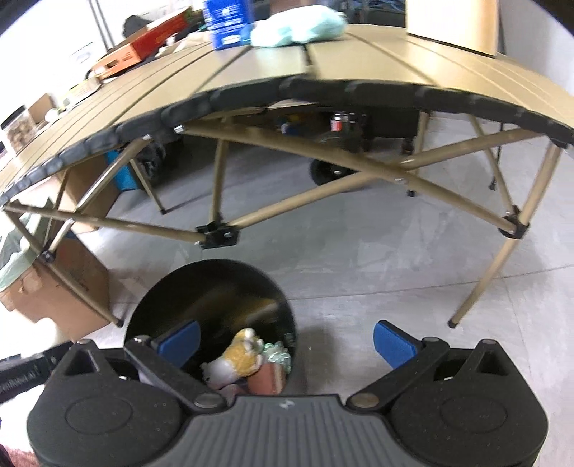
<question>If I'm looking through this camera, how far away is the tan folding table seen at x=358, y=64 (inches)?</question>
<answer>approximately 4.5 inches</answer>
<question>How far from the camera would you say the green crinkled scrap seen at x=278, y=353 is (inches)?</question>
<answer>approximately 18.8 inches</answer>
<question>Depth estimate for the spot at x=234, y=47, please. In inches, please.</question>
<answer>approximately 9.3 inches</answer>
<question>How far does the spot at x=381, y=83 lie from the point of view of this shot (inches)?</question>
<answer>approximately 3.6 inches</answer>
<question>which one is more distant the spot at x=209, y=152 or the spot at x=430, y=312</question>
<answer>the spot at x=209, y=152</answer>
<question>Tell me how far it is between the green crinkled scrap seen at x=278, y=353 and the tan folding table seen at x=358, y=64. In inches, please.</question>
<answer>approximately 18.2 inches</answer>
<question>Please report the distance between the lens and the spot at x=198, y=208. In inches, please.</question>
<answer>approximately 33.2 inches</answer>
